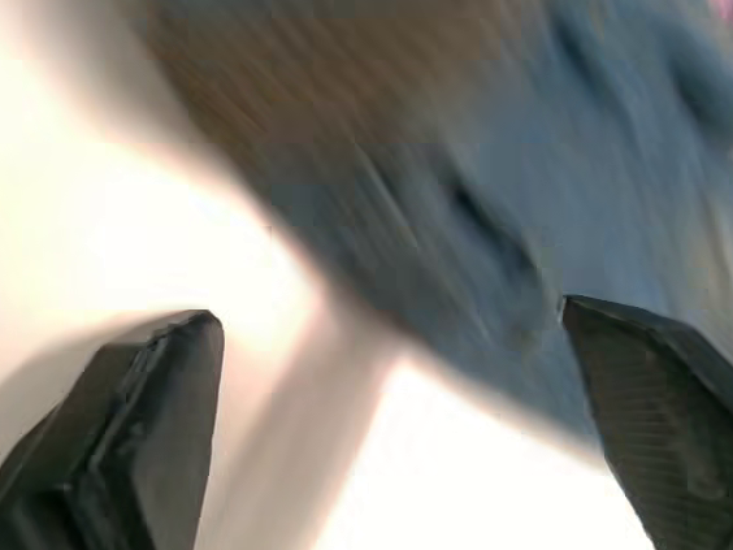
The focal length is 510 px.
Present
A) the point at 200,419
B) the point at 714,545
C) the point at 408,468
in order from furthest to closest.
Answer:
the point at 408,468, the point at 200,419, the point at 714,545

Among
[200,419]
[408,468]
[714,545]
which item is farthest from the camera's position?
[408,468]

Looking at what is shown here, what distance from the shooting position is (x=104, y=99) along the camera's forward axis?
9.3 cm

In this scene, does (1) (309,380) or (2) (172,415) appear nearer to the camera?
(2) (172,415)

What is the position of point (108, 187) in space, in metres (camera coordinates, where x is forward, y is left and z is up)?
(0.090, 0.047, 0.016)

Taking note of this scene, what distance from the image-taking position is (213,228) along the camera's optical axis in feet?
0.335

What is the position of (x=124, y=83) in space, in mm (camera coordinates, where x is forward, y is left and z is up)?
(94, 46, 36)

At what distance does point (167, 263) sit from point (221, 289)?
1.2 centimetres

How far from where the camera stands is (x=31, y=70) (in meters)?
0.086

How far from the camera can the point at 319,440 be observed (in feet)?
0.366

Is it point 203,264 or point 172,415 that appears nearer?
point 172,415

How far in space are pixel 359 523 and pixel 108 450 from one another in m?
0.073

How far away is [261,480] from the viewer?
0.101 m

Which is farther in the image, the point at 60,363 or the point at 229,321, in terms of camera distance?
the point at 229,321

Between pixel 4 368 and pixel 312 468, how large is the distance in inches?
2.46

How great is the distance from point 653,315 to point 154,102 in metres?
0.098

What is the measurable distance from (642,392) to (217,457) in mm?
74

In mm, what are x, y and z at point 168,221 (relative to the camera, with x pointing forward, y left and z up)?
(96, 38, 10)

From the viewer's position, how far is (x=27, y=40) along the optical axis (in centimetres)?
8.7

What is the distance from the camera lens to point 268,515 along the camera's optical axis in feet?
0.327

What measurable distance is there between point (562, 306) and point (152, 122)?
0.091 m

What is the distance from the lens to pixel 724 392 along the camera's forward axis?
0.205 feet

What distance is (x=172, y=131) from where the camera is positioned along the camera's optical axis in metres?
0.098
